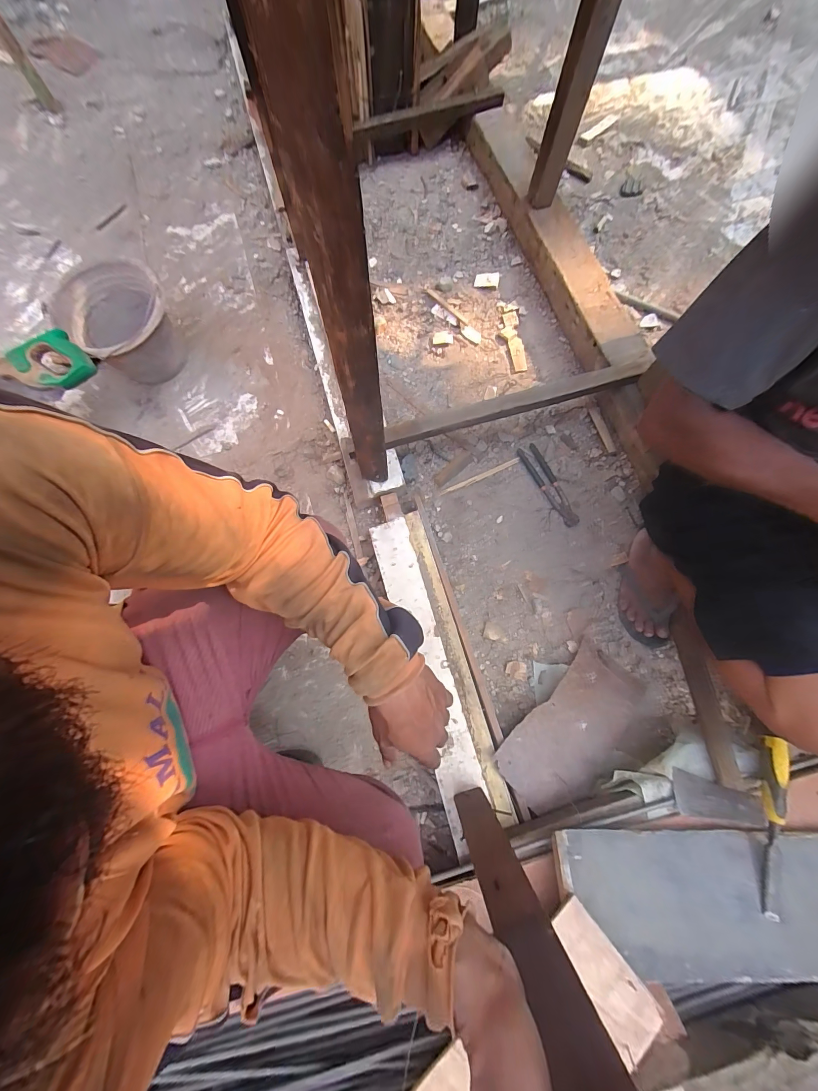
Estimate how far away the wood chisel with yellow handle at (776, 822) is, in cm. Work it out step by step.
Edge pixels: (776, 737), (775, 921)
True size: about 28.0 cm
Size in the image = sqrt((776 - 775)^2 + (921 - 737)^2) = 184 px
Focal length: about 340 px
Depth = focal length * true size / size in the image = 340 * 28.0 / 184 = 51.7 cm
